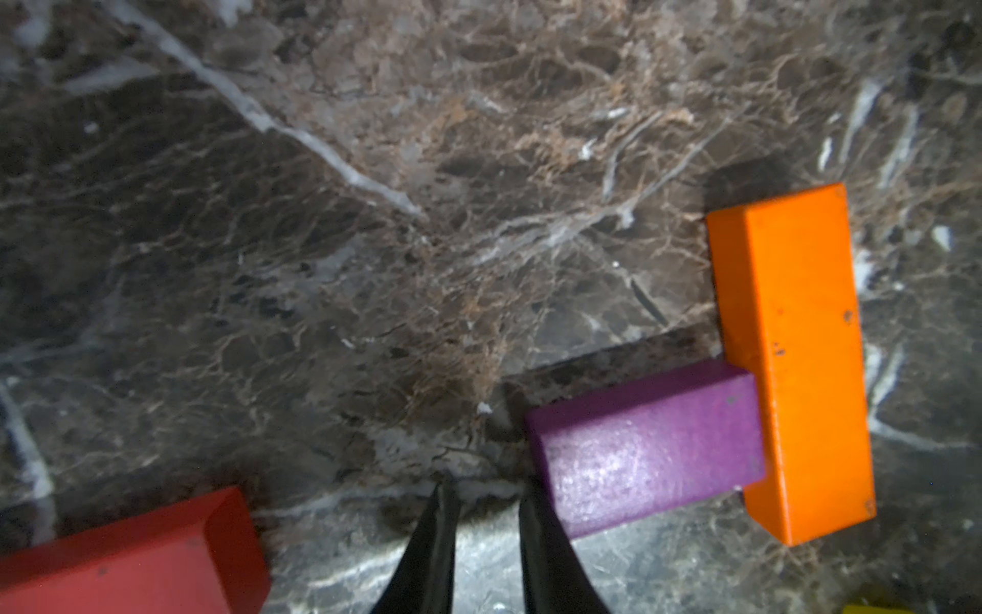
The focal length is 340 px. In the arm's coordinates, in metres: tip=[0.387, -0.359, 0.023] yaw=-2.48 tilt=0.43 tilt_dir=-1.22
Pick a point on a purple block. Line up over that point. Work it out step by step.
Purple block: pixel (652, 444)
Where the gripper would land: (481, 487)
Offset right in the picture ≈ 0.042 m
Offset up in the picture ≈ 0.017 m
Picture right, in the arm's axes = (cos(yaw), sin(yaw)) = (cos(-2.48), sin(-2.48)) = (-0.789, -0.614)
Picture up, in the arm's axes = (-sin(yaw), cos(yaw)) = (0.614, -0.789)
Move = offset right × picture right + offset up × picture up = 0.042 × (-0.789, -0.614) + 0.017 × (0.614, -0.789) = (-0.023, -0.039) m
New position = tip + move = (0.387, -0.359) + (-0.023, -0.039) = (0.364, -0.398) m
Length of the move = √((-0.023)² + (-0.039)²) = 0.045 m
Lined up before moving (within 0.02 m)? 0.045 ≥ 0.02, so no
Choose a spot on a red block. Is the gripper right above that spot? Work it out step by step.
Red block: pixel (175, 559)
Where the gripper would land: (481, 487)
Offset right in the picture ≈ -0.069 m
Offset up in the picture ≈ -0.001 m
Picture right, in the arm's axes = (cos(yaw), sin(yaw)) = (cos(-2.48), sin(-2.48)) = (-0.789, -0.614)
Picture up, in the arm's axes = (-sin(yaw), cos(yaw)) = (0.614, -0.789)
Move = offset right × picture right + offset up × picture up = -0.069 × (-0.789, -0.614) + (-0.001) × (0.614, -0.789) = (0.054, 0.043) m
New position = tip + move = (0.387, -0.359) + (0.054, 0.043) = (0.441, -0.316) m
Length of the move = √(0.054² + 0.043²) = 0.069 m
Lined up (within 0.02 m)? 0.069 ≥ 0.02, so no
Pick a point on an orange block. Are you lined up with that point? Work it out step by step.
Orange block: pixel (779, 244)
Where the gripper would land: (481, 487)
Offset right in the picture ≈ 0.073 m
Offset up in the picture ≈ 0.063 m
Picture right, in the arm's axes = (cos(yaw), sin(yaw)) = (cos(-2.48), sin(-2.48)) = (-0.789, -0.614)
Picture up, in the arm's axes = (-sin(yaw), cos(yaw)) = (0.614, -0.789)
Move = offset right × picture right + offset up × picture up = 0.073 × (-0.789, -0.614) + 0.063 × (0.614, -0.789) = (-0.019, -0.095) m
New position = tip + move = (0.387, -0.359) + (-0.019, -0.095) = (0.368, -0.454) m
Length of the move = √((-0.019)² + (-0.095)²) = 0.097 m
Lined up (within 0.02 m)? 0.097 ≥ 0.02, so no
